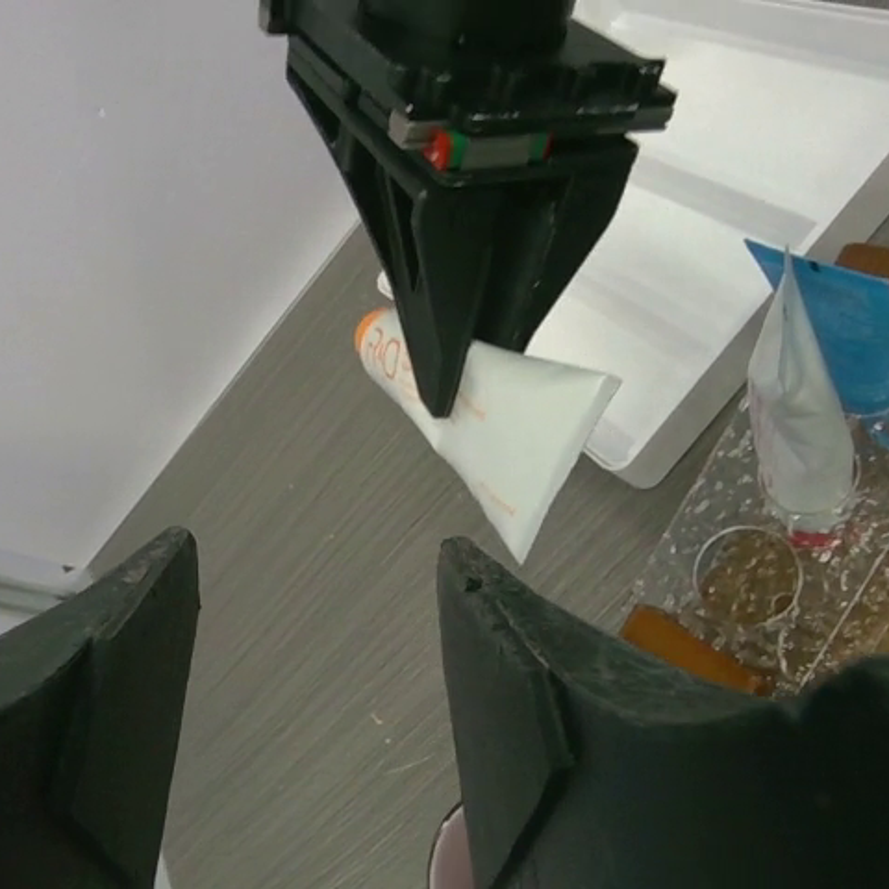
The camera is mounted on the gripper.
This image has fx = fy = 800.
fingertips → the blue tube - 8.0 inches
